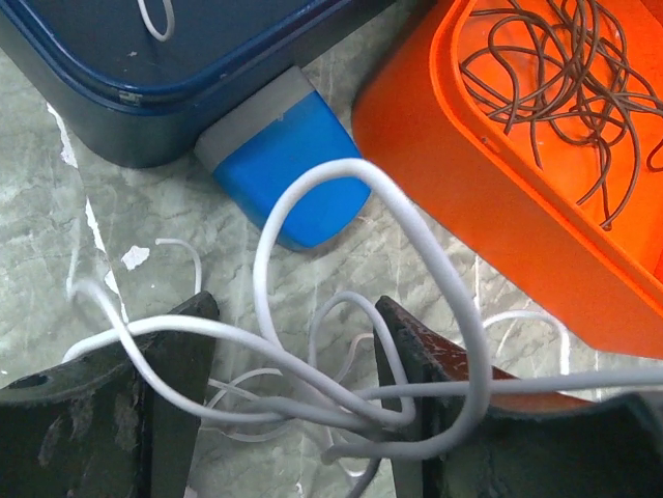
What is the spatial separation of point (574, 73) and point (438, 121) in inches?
4.56

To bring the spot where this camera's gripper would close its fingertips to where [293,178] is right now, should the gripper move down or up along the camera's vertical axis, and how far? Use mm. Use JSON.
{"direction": "up", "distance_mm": 41}

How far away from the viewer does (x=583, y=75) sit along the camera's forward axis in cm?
19.3

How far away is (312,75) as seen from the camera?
0.568 feet

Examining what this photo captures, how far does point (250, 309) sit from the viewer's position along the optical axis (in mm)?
157

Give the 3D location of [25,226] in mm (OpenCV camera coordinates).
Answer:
(-93, -7, 130)

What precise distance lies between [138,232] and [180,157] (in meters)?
0.03

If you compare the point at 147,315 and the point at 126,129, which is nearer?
the point at 126,129

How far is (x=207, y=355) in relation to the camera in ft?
0.45

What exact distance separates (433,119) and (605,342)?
146 mm

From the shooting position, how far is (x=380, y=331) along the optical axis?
0.13 m

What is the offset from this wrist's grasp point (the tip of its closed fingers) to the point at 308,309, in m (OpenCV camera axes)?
(0.004, 0.004, 0.017)

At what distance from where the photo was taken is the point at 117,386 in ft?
0.24

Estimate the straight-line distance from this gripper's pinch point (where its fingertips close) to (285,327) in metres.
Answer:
0.02

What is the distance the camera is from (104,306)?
0.12 meters

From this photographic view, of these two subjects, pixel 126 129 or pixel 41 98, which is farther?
pixel 41 98

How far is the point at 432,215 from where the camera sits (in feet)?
0.62

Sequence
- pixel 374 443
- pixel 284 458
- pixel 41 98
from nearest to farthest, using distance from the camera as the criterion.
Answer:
1. pixel 374 443
2. pixel 41 98
3. pixel 284 458

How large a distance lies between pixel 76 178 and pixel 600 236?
6.66 inches

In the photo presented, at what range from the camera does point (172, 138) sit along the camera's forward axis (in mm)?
123

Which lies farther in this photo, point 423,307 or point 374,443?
point 423,307

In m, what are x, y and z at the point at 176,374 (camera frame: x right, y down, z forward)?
(-0.037, 0.030, 0.104)

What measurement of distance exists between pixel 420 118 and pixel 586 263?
0.08 m

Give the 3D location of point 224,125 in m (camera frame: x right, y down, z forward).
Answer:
(-0.033, -0.038, 0.135)

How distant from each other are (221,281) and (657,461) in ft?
0.44

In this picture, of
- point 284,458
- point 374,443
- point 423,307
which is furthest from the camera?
point 423,307

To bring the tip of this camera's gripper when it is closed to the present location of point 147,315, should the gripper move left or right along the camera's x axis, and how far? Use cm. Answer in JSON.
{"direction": "left", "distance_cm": 4.7}
